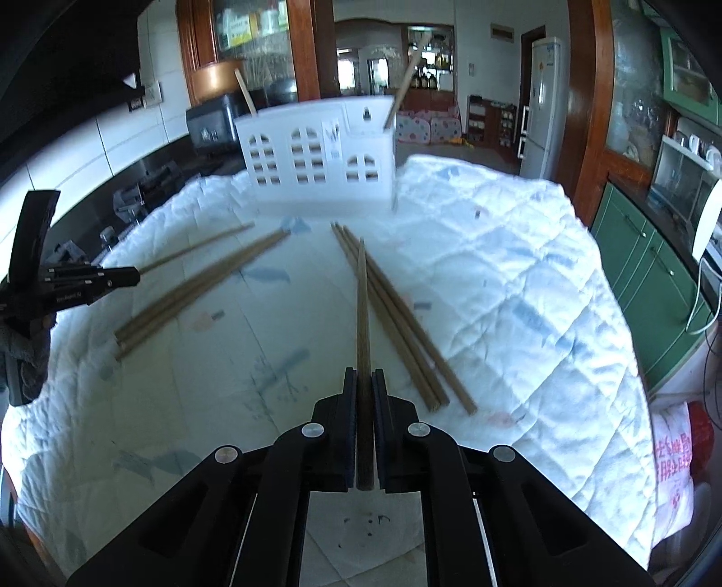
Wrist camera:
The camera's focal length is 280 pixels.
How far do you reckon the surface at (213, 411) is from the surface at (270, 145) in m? about 0.289 m
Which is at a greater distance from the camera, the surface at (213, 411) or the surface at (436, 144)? the surface at (436, 144)
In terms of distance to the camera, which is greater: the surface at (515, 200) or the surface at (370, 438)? the surface at (515, 200)
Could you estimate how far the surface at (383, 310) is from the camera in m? about 0.222 m
